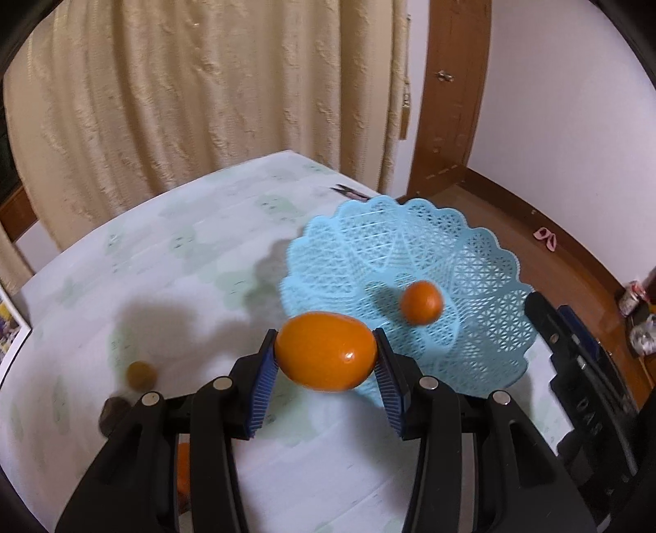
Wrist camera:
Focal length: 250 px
How wide does the hand have to open to take the orange at pixel column 329, row 352 in cm? 4.2 centimeters.
